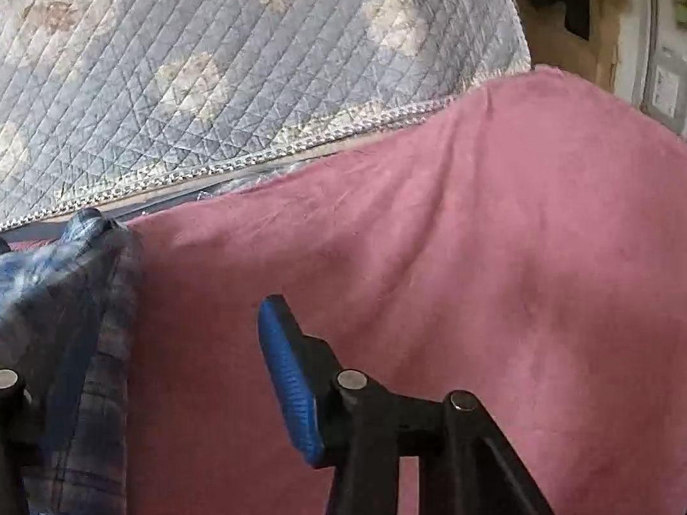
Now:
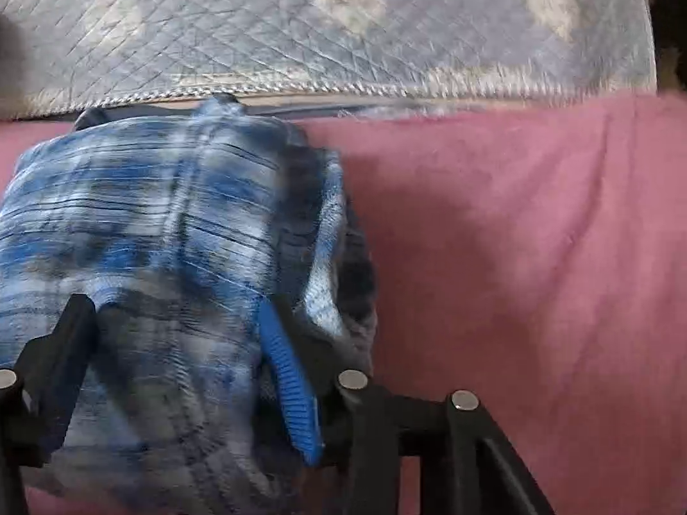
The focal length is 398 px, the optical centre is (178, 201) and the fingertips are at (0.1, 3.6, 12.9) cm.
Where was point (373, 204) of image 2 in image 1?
[213, 281]
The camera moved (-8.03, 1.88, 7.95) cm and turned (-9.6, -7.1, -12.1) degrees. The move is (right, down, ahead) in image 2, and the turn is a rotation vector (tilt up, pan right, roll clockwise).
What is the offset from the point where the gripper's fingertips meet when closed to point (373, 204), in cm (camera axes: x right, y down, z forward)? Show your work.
In image 1: (213, 281)
Lens distortion: too large to triangulate
Depth by eye ≈ 25.1 cm
Right of the camera ≈ 13.4 cm
Down from the camera ≈ 0.2 cm
From the fingertips = (right, down, depth) - fingertips = (13.4, 0.2, 25.1) - (0.1, 3.6, 12.9) = (13.3, -3.4, 12.2) cm
Between the fingers? no
